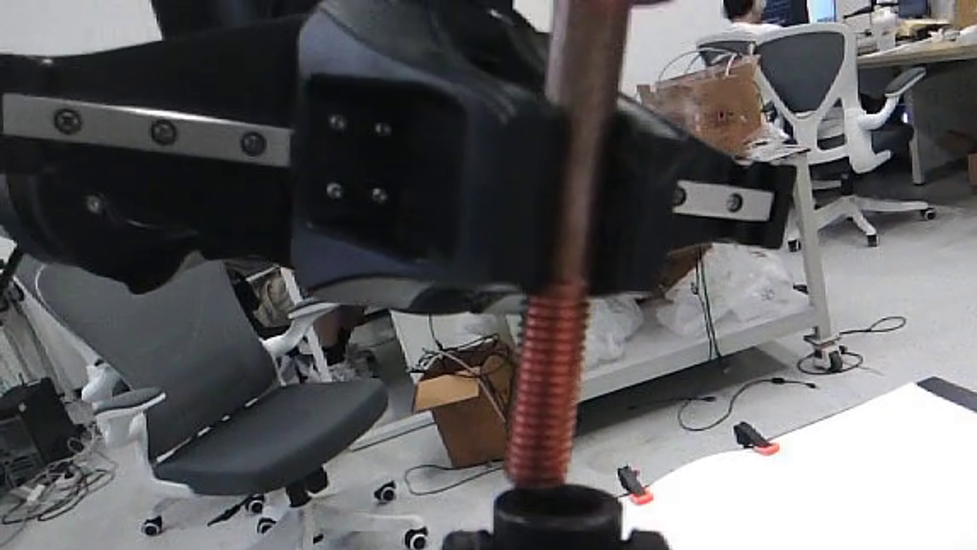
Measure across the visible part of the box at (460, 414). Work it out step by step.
Real size ≈ 36.5 cm
Endpoints: (454, 467), (469, 349)
Apparent size = √((469 − 454)² + (467 − 349)²) = 119 px
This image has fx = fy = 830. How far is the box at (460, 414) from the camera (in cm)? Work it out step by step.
Distance from the camera = focal length × real size / apparent size = 830 × 36.5 / 119 = 254.6 cm
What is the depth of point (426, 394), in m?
2.45
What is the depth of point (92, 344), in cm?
200.1
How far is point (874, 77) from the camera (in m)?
3.77
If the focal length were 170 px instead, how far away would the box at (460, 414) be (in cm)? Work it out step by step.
Distance from the camera = focal length × real size / apparent size = 170 × 36.5 / 119 = 52.1 cm
